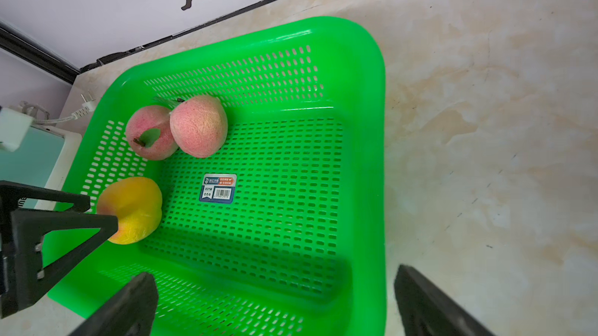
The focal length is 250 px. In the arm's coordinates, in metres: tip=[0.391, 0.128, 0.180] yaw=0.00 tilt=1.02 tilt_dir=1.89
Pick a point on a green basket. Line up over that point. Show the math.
Green basket: pixel (267, 269)
Where the gripper would land: (357, 285)
Error right in the picture ≈ -0.092 m
Error up in the picture ≈ 0.013 m
Picture right, in the arm's axes = (cos(yaw), sin(yaw)) = (cos(0.00), sin(0.00)) = (1.000, 0.000)
Picture up, in the arm's axes = (-sin(yaw), cos(yaw)) = (0.000, 1.000)
Move = error right × picture right + error up × picture up = -0.092 × (1.000, 0.000) + 0.013 × (0.000, 1.000) = (-0.092, 0.013) m
New position = tip + move = (0.391, 0.128) + (-0.092, 0.013) = (0.299, 0.141) m
Distance to move = √((-0.092)² + 0.013²) = 0.093 m
Already lined up (within 0.02 m)? 0.093 ≥ 0.02, so no
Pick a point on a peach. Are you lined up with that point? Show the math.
Peach: pixel (147, 132)
Where the gripper would land: (357, 285)
Error right in the picture ≈ -0.236 m
Error up in the picture ≈ 0.164 m
Picture right, in the arm's axes = (cos(yaw), sin(yaw)) = (cos(0.00), sin(0.00)) = (1.000, 0.000)
Picture up, in the arm's axes = (-sin(yaw), cos(yaw)) = (0.000, 1.000)
Move = error right × picture right + error up × picture up = -0.236 × (1.000, 0.000) + 0.164 × (0.000, 1.000) = (-0.236, 0.164) m
New position = tip + move = (0.391, 0.128) + (-0.236, 0.164) = (0.155, 0.292) m
Distance to move = √((-0.236)² + 0.164²) = 0.287 m
Lined up (within 0.02 m)? 0.287 ≥ 0.02, so no
